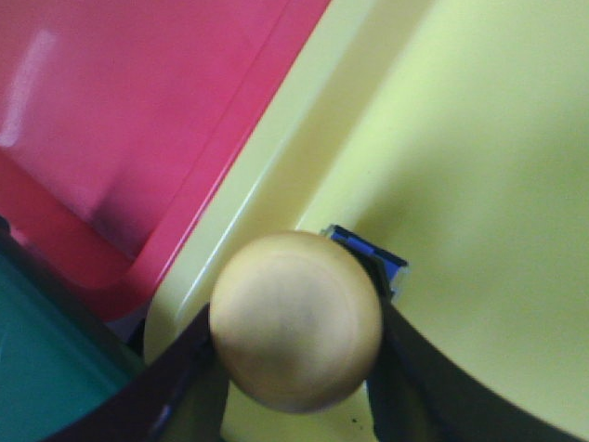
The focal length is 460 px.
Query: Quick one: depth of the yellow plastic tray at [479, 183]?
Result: ~6.7 inches
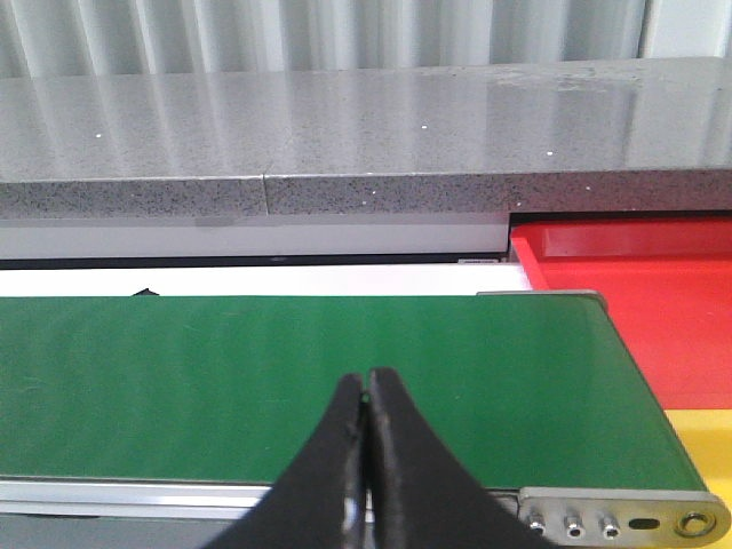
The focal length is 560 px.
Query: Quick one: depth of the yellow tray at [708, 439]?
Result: ~12.0 inches
